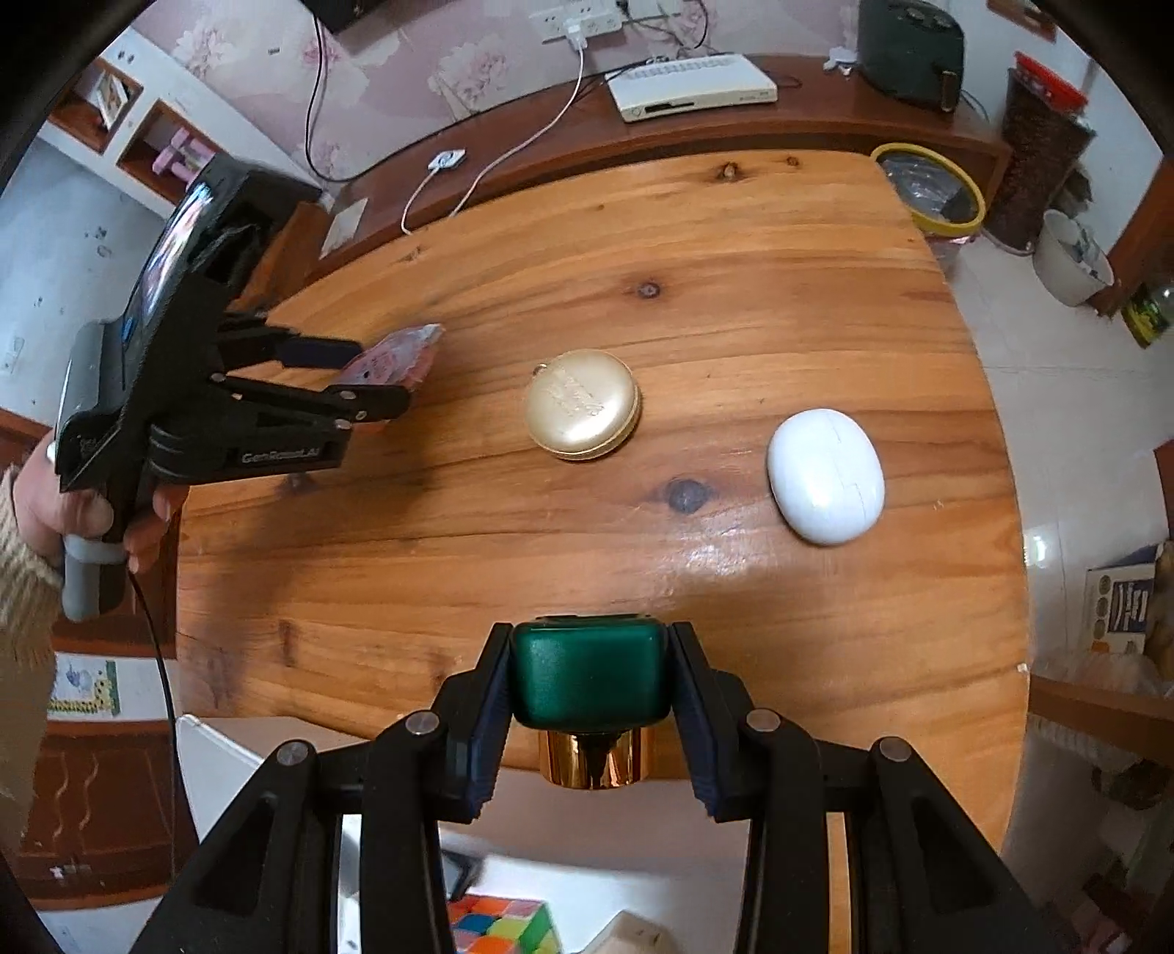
Reading the picture downward from its upper edge, which comes last, the round gold compact or the gold-collared bottle seen at 589,679? Answer: The gold-collared bottle
A robot ignoring depth compares the image sizes of the gold-collared bottle seen at 589,679 and the round gold compact. Would it overestimate or underestimate the true size of the gold-collared bottle seen at 589,679 relative to the round gold compact? Answer: Overestimate
If a depth cutoff kept only the closer of the gold-collared bottle seen at 589,679 and the round gold compact, would the gold-collared bottle seen at 589,679 be kept? Answer: Yes
Measuring sideways from the white oval case seen at 824,476, which edge of the frame, right or left, could a ruler reach in the shortest distance? Answer: Right
